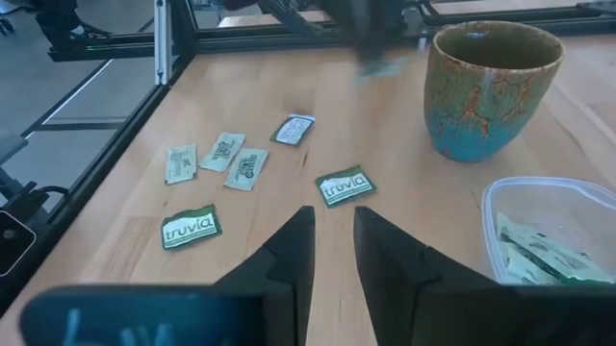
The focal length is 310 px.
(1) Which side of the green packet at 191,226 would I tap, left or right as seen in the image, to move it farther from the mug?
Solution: Right.
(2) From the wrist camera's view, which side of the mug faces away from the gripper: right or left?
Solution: Right.
